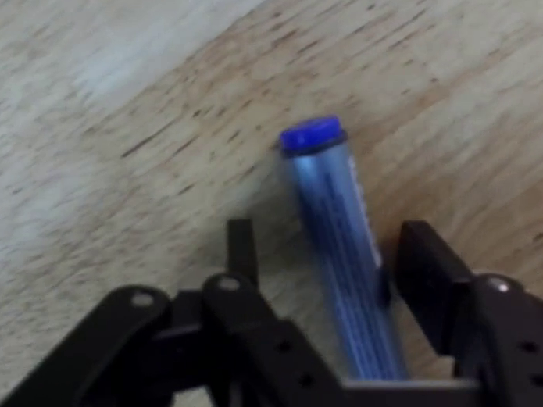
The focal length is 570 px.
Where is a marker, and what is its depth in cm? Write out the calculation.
Position in the image: (315, 139)
Edges: (316, 260), (375, 244)
Apparent span = sqrt((375 - 316)^2 + (260 - 244)^2) = 61 px
True span: about 1.7 cm
Depth = focal length * true span / apparent span = 570 * 1.7 / 61 = 15.9 cm
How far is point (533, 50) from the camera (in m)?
0.16
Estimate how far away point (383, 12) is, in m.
0.16
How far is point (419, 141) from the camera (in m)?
0.17
